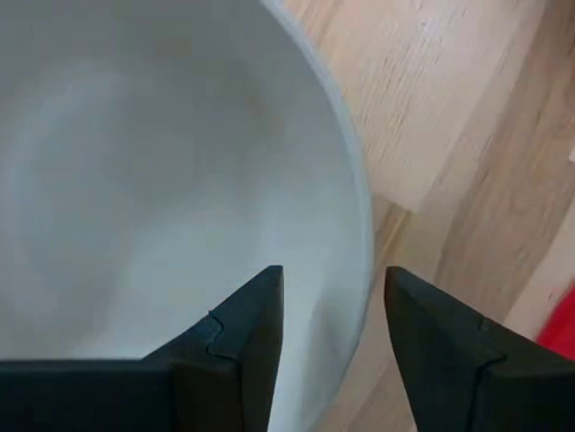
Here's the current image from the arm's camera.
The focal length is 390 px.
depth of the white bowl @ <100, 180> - 16 cm
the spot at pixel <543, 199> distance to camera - 15 cm
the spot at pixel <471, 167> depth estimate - 15 cm
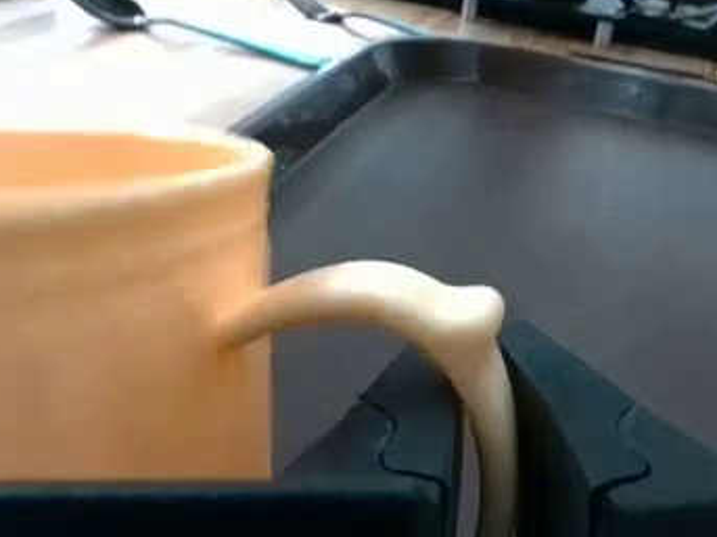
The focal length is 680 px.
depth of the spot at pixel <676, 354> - 21 cm
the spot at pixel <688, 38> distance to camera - 48 cm
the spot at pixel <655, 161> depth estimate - 32 cm
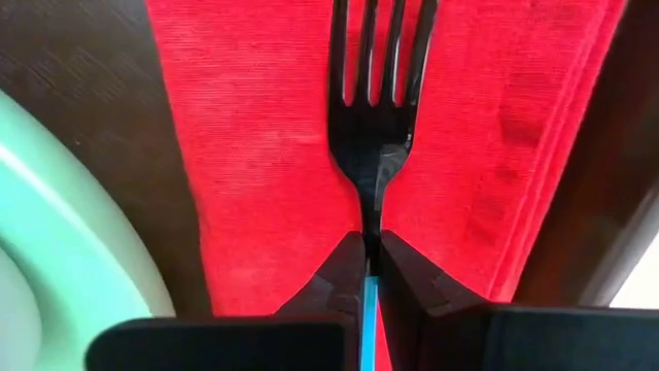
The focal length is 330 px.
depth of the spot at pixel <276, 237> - 12 cm
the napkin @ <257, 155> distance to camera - 10 cm
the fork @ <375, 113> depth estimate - 9 cm
